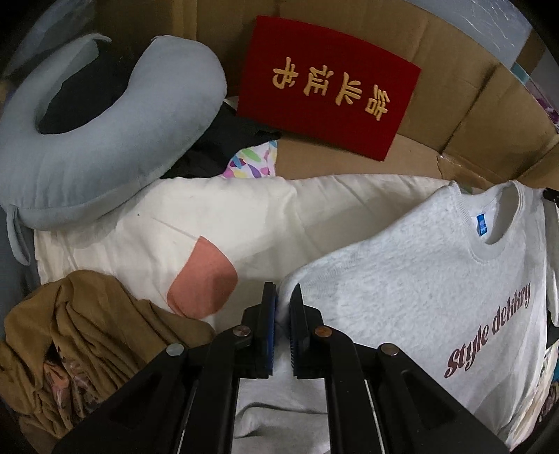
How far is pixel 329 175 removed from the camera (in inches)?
9.96

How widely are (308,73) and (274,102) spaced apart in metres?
0.061

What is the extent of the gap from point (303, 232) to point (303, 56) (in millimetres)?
219

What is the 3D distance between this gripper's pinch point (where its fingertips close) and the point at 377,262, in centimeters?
7.3

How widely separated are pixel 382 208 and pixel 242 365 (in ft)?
0.743

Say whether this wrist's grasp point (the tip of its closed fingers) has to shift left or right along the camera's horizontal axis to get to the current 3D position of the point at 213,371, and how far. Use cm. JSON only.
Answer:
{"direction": "left", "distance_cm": 2.1}

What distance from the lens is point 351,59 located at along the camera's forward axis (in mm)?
192

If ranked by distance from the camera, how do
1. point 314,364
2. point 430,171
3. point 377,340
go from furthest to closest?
point 430,171, point 377,340, point 314,364

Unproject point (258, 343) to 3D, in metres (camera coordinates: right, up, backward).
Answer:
(-0.008, -0.042, -0.076)

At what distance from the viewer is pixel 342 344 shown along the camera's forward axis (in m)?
0.070

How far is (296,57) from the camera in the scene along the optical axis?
0.653ft

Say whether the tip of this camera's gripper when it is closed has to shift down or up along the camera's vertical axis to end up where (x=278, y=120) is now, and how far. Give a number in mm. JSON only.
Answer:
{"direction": "up", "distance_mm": 191}

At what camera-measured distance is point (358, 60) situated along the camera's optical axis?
0.191 meters

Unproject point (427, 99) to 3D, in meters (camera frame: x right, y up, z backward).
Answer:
(0.246, 0.225, -0.241)

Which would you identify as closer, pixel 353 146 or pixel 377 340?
pixel 377 340

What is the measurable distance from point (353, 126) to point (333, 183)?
97 mm

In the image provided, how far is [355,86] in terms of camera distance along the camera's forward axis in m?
0.218

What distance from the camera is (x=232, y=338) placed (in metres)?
0.075

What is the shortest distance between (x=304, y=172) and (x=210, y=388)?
0.258 metres

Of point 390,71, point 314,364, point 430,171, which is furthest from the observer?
point 430,171

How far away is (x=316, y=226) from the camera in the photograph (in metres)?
0.228

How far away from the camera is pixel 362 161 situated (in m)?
0.279

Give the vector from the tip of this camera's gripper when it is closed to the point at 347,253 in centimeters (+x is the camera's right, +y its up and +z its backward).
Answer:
(4.3, 2.3, -0.2)

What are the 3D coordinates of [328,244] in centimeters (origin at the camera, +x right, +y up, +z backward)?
(5.1, -1.0, -22.1)

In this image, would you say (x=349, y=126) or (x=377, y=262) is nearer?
(x=377, y=262)

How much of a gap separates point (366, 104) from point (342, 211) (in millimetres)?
156
